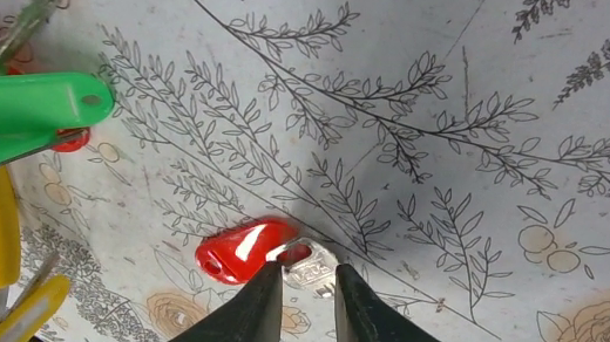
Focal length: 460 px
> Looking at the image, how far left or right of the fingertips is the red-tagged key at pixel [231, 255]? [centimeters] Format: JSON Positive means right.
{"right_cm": -2.7}
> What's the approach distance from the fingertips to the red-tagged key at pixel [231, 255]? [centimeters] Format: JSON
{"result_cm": 1.2}
